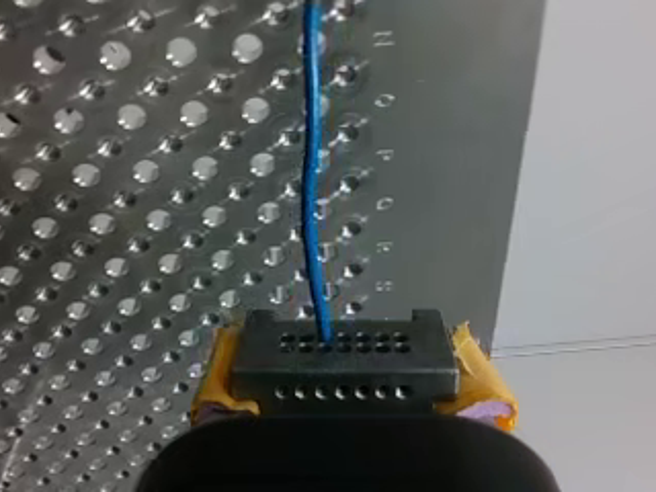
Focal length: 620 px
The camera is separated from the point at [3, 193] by 8.5 inches.
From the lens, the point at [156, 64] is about 7.6 inches away.
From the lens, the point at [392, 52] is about 7.7 inches away.
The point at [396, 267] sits 9.7 inches from the camera.
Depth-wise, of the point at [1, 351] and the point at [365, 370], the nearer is the point at [365, 370].
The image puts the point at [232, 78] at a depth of 7.8 inches.
